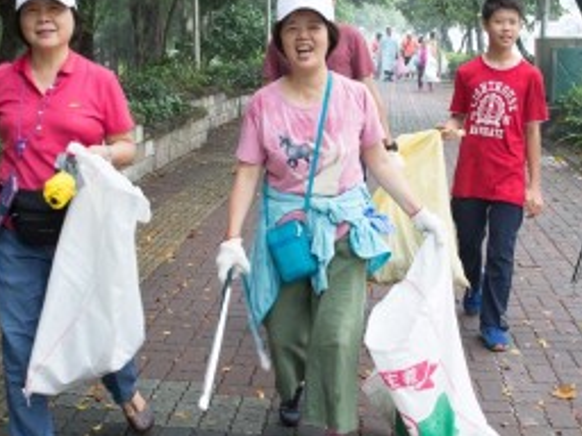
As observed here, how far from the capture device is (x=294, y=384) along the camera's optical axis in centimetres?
426

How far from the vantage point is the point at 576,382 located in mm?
5080

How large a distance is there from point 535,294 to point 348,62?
2.23 metres

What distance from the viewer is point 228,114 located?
18902 mm

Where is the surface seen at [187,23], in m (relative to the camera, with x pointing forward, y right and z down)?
(27.19, -2.80, -5.26)

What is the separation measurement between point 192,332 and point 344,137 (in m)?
2.38

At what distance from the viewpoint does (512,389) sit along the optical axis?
4.99 meters

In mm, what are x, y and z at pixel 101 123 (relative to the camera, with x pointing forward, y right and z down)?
(3841, -722, -360)

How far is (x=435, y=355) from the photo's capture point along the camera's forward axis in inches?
158

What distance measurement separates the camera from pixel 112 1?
2865 cm

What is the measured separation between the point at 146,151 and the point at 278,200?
27.8 feet

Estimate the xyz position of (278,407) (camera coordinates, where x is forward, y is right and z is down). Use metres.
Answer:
(4.75, -0.06, 0.88)

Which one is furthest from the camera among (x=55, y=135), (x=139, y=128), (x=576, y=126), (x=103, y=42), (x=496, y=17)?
(x=103, y=42)

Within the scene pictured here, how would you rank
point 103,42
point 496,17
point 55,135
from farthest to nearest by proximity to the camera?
1. point 103,42
2. point 496,17
3. point 55,135

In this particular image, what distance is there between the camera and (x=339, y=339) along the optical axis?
3854 millimetres

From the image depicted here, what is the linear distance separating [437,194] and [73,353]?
282 cm

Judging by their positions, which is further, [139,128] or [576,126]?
[576,126]

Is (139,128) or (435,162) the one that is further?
(139,128)

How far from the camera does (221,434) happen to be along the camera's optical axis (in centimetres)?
443

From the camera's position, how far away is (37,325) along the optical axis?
3.83 metres

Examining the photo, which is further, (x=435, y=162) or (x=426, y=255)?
(x=435, y=162)

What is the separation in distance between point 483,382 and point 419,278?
1.29m

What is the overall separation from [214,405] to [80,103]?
5.60ft
